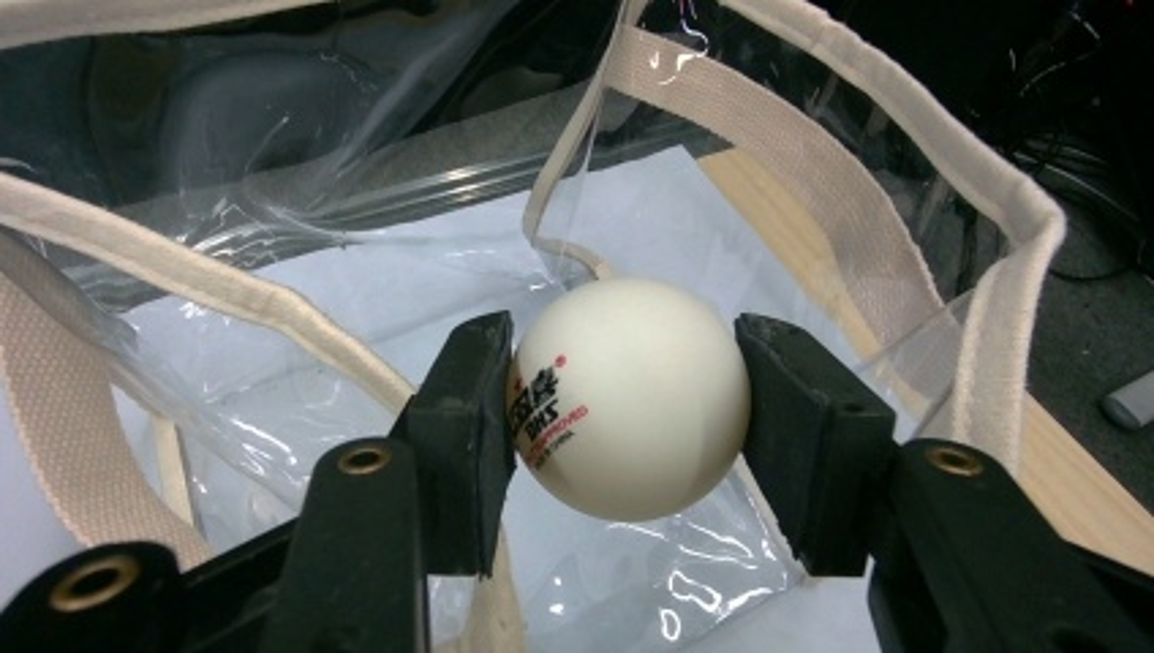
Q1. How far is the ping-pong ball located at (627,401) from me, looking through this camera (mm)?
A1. 83 mm

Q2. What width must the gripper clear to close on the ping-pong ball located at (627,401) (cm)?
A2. 3.6 cm

